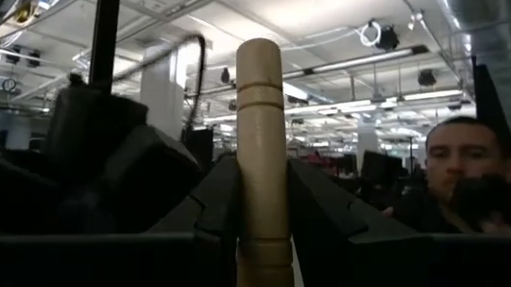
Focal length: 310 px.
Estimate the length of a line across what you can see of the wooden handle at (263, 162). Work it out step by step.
True span ≈ 1.5 cm
Edge pixels: (238, 163), (285, 162)
Apparent span = √((285 − 238)² + (163 − 162)²) = 47 px
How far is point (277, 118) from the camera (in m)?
0.102
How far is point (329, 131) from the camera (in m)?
4.936
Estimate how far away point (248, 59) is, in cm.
11.2
